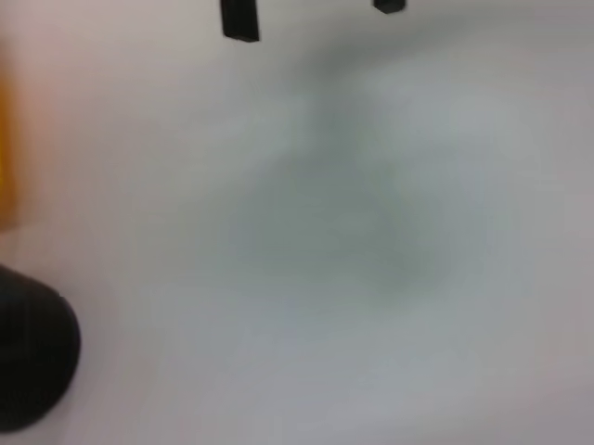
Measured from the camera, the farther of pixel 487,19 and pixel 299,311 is pixel 487,19.
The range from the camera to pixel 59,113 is 0.36m.
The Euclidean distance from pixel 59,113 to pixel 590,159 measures 0.31m.
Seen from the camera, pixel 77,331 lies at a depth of 0.30m.
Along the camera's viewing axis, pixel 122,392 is 0.29m out.
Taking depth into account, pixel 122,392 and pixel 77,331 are 0.04m apart.
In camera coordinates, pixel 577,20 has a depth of 0.33m.
